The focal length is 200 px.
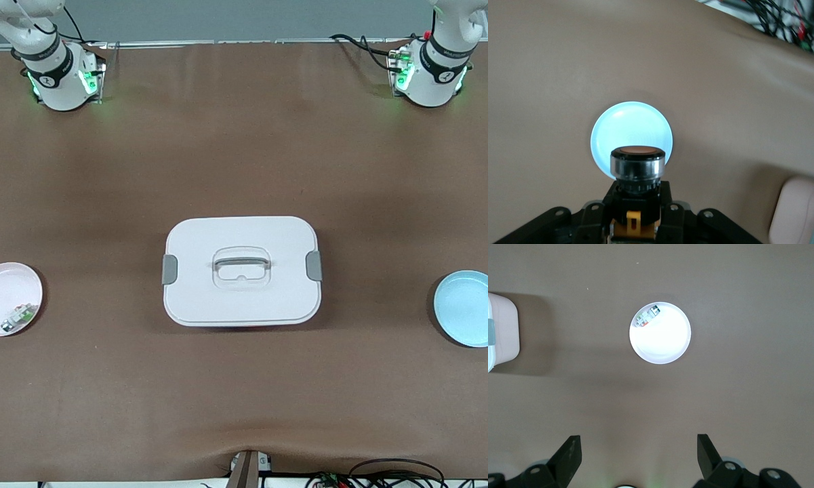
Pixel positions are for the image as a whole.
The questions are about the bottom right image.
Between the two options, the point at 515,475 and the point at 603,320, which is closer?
the point at 603,320

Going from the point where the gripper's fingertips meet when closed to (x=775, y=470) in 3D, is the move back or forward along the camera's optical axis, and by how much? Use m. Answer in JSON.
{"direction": "back", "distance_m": 0.067}

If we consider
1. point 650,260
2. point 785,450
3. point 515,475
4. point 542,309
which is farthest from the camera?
point 515,475

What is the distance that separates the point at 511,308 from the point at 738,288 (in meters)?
0.672

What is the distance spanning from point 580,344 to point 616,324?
0.134m

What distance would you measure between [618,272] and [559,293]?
0.627ft

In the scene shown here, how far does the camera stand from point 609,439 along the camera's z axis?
68.4 cm

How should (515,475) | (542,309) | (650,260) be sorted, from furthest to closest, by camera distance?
(515,475), (542,309), (650,260)

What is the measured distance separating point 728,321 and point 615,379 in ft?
1.288

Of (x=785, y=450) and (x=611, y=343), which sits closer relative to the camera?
(x=611, y=343)

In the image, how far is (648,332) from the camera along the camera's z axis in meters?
0.608

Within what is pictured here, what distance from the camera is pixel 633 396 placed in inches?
25.60

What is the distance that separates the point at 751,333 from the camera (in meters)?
0.597

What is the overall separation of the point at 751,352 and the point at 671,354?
24.8 cm

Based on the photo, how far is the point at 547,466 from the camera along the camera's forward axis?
4.44 inches

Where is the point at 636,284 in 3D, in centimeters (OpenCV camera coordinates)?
(-4.5, -24.6, 58.4)

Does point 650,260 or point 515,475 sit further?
point 515,475

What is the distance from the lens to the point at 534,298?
60.3 cm

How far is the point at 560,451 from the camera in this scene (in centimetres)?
12.4

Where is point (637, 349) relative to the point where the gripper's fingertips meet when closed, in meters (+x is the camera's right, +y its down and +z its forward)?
(-0.034, -0.113, 0.446)

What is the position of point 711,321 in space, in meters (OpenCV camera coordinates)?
(0.181, -0.137, 0.596)

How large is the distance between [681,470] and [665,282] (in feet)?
2.081

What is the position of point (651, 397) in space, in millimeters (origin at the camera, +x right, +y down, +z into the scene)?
(-3, 100, 649)

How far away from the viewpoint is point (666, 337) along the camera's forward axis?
60.8cm

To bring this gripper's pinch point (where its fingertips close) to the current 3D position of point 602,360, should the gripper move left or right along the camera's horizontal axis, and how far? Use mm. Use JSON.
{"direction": "left", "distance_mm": 149}

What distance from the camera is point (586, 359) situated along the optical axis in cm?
63.4

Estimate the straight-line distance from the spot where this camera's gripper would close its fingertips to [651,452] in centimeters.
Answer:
57.7
